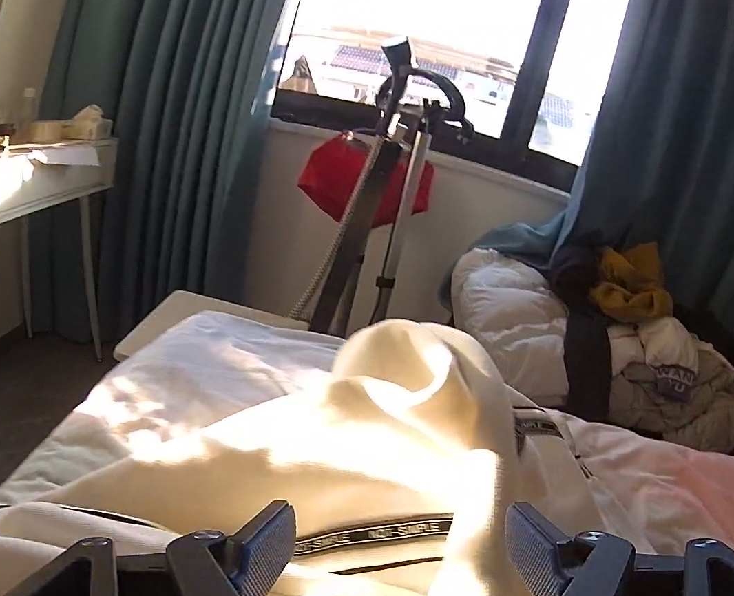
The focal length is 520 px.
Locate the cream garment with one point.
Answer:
(328,453)

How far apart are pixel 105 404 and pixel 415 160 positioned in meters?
1.079

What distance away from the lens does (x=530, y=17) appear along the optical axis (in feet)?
5.451

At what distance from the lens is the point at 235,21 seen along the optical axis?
60.53 inches

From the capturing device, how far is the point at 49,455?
1.258 feet

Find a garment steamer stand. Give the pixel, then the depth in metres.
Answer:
[372,186], 0.931 metres

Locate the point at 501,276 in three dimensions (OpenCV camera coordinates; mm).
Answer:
(344, -61, 1318)

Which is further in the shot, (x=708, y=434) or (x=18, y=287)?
(x=18, y=287)

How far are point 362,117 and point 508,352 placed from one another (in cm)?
106.9

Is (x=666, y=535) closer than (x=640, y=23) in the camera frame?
Yes

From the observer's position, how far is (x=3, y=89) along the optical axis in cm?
138.5

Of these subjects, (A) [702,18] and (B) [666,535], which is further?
(A) [702,18]

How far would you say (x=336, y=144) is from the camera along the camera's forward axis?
152.7cm

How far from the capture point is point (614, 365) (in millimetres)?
1061

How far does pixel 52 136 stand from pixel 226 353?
4.517ft

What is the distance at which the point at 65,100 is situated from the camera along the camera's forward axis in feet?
5.551

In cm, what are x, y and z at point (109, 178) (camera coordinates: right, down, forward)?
(-88.4, -44.4, 162.2)

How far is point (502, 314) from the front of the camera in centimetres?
115.7

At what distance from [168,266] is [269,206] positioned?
424 mm
